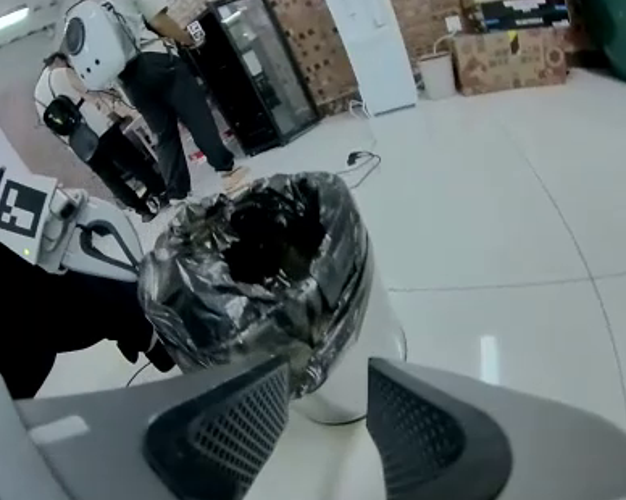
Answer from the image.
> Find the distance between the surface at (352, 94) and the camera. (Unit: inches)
62.3 inches.
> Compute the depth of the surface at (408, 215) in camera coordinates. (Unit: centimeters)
61.1 centimeters.
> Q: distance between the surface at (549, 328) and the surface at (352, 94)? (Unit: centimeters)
182.6 centimeters.
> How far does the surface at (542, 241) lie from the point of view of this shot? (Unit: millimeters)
378 millimeters.
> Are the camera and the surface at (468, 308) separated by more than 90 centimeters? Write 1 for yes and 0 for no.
0
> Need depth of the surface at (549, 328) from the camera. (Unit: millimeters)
282 millimeters.
